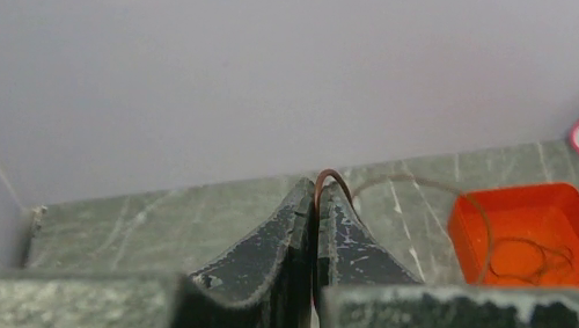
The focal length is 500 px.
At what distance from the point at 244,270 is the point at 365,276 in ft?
0.06

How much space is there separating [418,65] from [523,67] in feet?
0.55

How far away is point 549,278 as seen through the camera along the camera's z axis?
645 mm

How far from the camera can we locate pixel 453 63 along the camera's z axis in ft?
2.18

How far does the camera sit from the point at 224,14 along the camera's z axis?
575 millimetres

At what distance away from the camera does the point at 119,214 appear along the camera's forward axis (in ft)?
2.44

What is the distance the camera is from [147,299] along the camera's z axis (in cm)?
3.5

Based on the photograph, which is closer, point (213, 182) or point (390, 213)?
point (390, 213)

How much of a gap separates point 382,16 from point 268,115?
20.7 cm

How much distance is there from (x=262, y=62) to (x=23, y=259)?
0.41 m

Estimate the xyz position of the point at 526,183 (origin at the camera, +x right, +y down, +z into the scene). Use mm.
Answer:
(371, 31, 752)

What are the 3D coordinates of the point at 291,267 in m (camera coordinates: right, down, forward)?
(0.001, 0.017, 0.085)

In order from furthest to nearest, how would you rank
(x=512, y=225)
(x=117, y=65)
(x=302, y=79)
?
(x=512, y=225) → (x=302, y=79) → (x=117, y=65)

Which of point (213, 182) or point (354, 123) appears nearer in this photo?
point (354, 123)

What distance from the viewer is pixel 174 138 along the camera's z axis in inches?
27.82

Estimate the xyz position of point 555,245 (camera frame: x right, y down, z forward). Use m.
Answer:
(0.374, 0.115, 0.676)

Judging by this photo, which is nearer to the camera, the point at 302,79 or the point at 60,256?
the point at 302,79

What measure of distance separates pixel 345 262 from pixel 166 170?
2.258 ft

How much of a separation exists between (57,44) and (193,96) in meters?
0.17

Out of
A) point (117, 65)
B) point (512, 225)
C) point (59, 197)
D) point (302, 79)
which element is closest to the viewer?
point (117, 65)

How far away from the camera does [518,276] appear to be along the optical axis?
65.0 cm

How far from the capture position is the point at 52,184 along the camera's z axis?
0.74m

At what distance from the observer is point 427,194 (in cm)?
74.6
